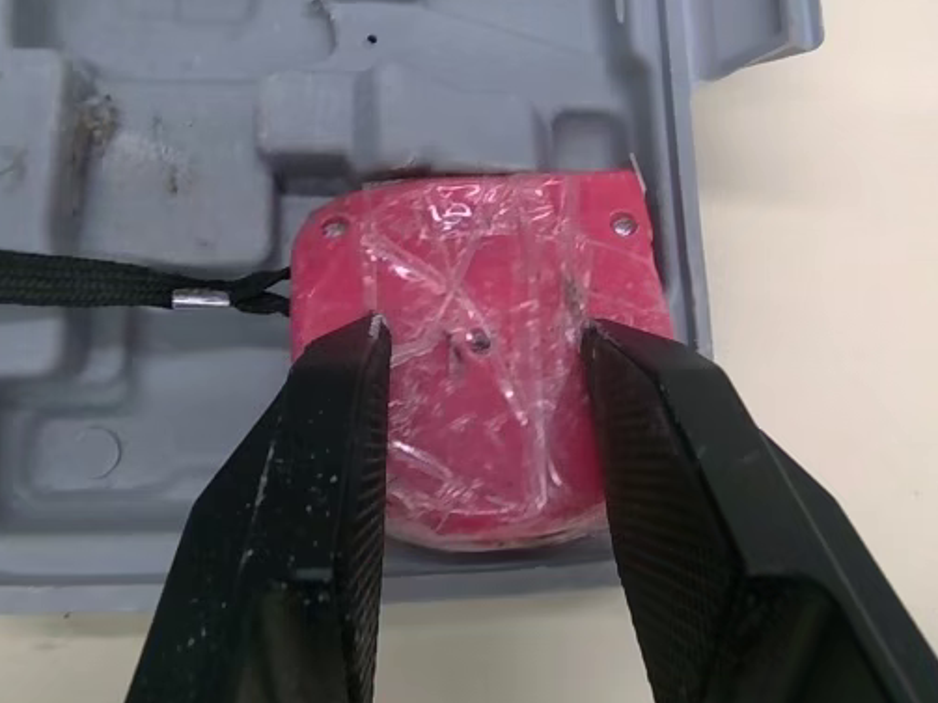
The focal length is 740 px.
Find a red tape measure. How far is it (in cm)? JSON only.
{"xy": [478, 271], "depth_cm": 11.1}
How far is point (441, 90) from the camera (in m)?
0.124
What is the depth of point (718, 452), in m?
0.066
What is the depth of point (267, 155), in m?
0.125
